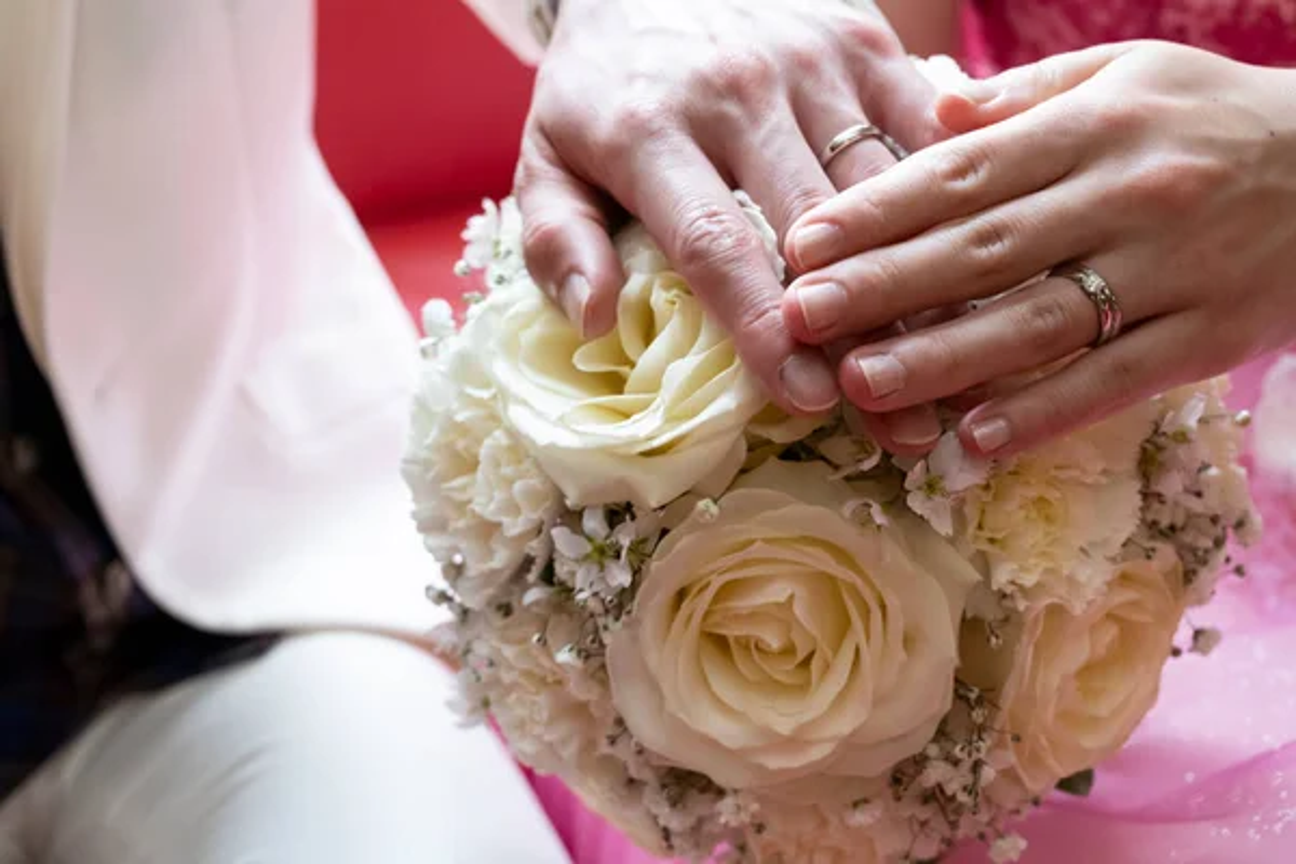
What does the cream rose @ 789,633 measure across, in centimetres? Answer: Around 8.2 cm across.
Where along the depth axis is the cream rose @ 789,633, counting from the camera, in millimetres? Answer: The depth is 456 mm.
